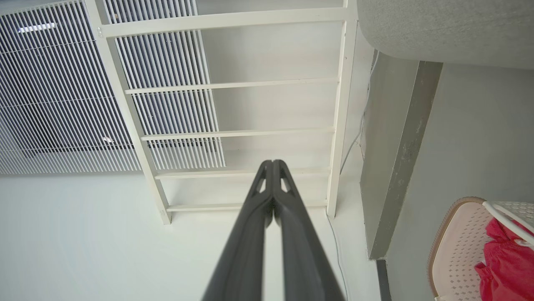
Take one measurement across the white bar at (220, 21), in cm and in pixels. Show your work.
True size ≈ 83.4 cm
Endpoints: (101, 30), (346, 12)
Size in pixels = √((346 - 101)² + (30 - 12)²) = 246 px
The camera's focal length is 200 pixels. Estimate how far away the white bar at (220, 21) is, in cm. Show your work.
Depth = focal length × true size / size in pixels = 200 × 83.4 / 246 = 67.8 cm
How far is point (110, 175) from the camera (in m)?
1.137
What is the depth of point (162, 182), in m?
1.083
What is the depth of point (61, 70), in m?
0.861
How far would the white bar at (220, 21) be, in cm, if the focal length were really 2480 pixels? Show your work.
Depth = focal length × true size / size in pixels = 2480 × 83.4 / 246 = 840.8 cm
